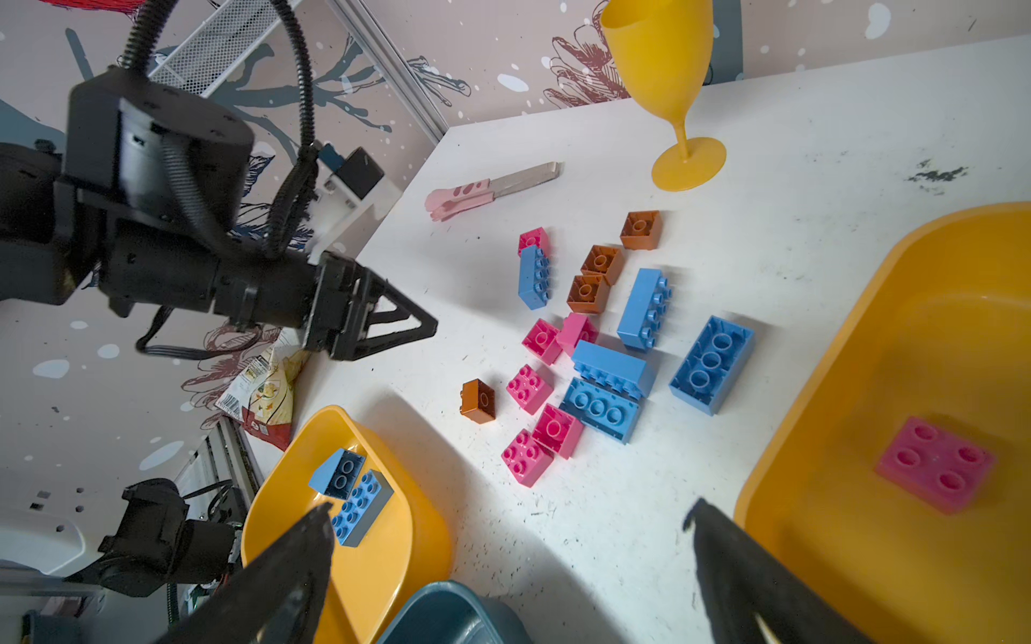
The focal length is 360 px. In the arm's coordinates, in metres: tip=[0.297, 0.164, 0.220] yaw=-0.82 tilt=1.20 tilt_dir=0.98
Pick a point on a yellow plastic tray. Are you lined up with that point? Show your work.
Yellow plastic tray: pixel (925, 575)
Going straight down, the gripper lands at: (670, 581)
Gap right in the image: about 0.125 m
Gap up in the image: about -0.003 m
Image right, in the arm's axes = (cos(yaw), sin(yaw)) = (cos(-0.82), sin(-0.82)) = (0.682, -0.731)
Image up, in the arm's axes = (-sin(yaw), cos(yaw)) = (0.731, 0.682)
Move = gap right * image right + gap up * image up = 0.125 * (0.682, -0.731) + (-0.003) * (0.731, 0.682) = (0.083, -0.093) m
Target = tip + move = (0.297, 0.164) + (0.083, -0.093) = (0.380, 0.071) m
Distance to move = sqrt(0.083^2 + (-0.093)^2) = 0.125 m
Lined up (within 0.02 m)? 0.125 >= 0.02, so no
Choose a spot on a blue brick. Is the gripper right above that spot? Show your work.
Blue brick: pixel (706, 374)
Going straight down, the gripper lands at: (670, 581)
Gap right in the image: about 0.060 m
Gap up in the image: about 0.113 m
Image right, in the arm's axes = (cos(yaw), sin(yaw)) = (cos(-0.82), sin(-0.82)) = (0.682, -0.731)
Image up, in the arm's axes = (-sin(yaw), cos(yaw)) = (0.731, 0.682)
Move = gap right * image right + gap up * image up = 0.060 * (0.682, -0.731) + 0.113 * (0.731, 0.682) = (0.124, 0.033) m
Target = tip + move = (0.297, 0.164) + (0.124, 0.033) = (0.421, 0.197) m
Distance to move = sqrt(0.124^2 + 0.033^2) = 0.128 m
Lined up (within 0.02 m)? 0.128 >= 0.02, so no
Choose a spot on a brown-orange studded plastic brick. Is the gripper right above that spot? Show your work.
Brown-orange studded plastic brick: pixel (642, 229)
Going straight down, the gripper lands at: (670, 581)
Gap right in the image: about 0.051 m (measured parallel to the ground, though from here the point appears left of the landing spot)
Gap up in the image: about 0.268 m
Image right, in the arm's axes = (cos(yaw), sin(yaw)) = (cos(-0.82), sin(-0.82)) = (0.682, -0.731)
Image up, in the arm's axes = (-sin(yaw), cos(yaw)) = (0.731, 0.682)
Move = gap right * image right + gap up * image up = 0.051 * (0.682, -0.731) + 0.268 * (0.731, 0.682) = (0.231, 0.145) m
Target = tip + move = (0.297, 0.164) + (0.231, 0.145) = (0.528, 0.309) m
Distance to move = sqrt(0.231^2 + 0.145^2) = 0.273 m
Lined up (within 0.02 m)? 0.273 >= 0.02, so no
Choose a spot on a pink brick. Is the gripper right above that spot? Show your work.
Pink brick: pixel (932, 463)
Going straight down, the gripper lands at: (670, 581)
Gap right in the image: about 0.146 m
Gap up in the image: about 0.039 m
Image right, in the arm's axes = (cos(yaw), sin(yaw)) = (cos(-0.82), sin(-0.82)) = (0.682, -0.731)
Image up, in the arm's axes = (-sin(yaw), cos(yaw)) = (0.731, 0.682)
Move = gap right * image right + gap up * image up = 0.146 * (0.682, -0.731) + 0.039 * (0.731, 0.682) = (0.128, -0.080) m
Target = tip + move = (0.297, 0.164) + (0.128, -0.080) = (0.425, 0.084) m
Distance to move = sqrt(0.128^2 + (-0.080)^2) = 0.151 m
Lined up (within 0.02 m)? 0.151 >= 0.02, so no
